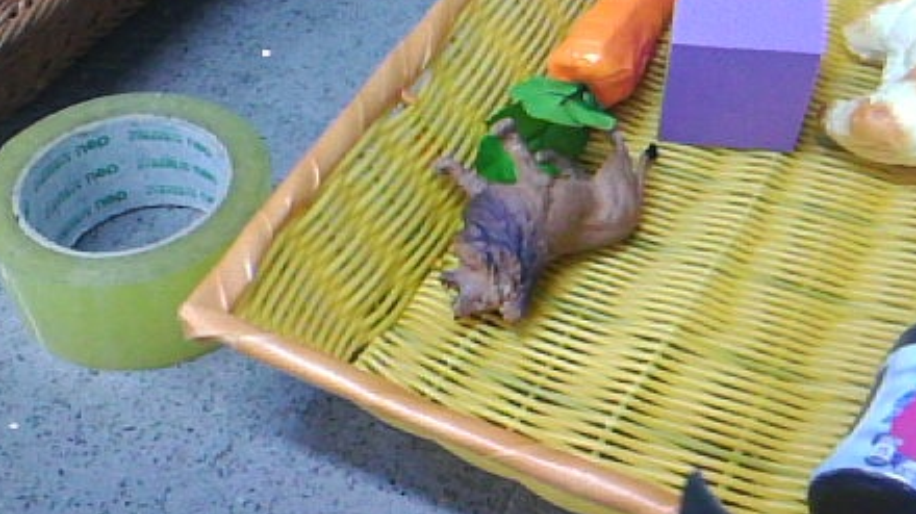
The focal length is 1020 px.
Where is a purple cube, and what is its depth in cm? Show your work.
Location: (750, 13)
Edges: (671, 40), (820, 57)
Apparent size = √((820 − 671)² + (57 − 40)²) = 150 px
Actual size ≈ 5.9 cm
Depth = focal length × actual size ÷ apparent size = 1020 × 5.9 ÷ 150 = 40.1 cm
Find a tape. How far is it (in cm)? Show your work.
Location: (111, 163)
Edges: (60, 357), (159, 93)
Apparent size = √((159 − 60)² + (357 − 93)²) = 282 px
Actual size ≈ 11.6 cm
Depth = focal length × actual size ÷ apparent size = 1020 × 11.6 ÷ 282 = 42.0 cm
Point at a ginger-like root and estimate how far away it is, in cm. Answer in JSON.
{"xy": [536, 219], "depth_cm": 38.9}
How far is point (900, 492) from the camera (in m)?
0.30
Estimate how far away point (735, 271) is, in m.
0.42
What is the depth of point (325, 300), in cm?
37.1
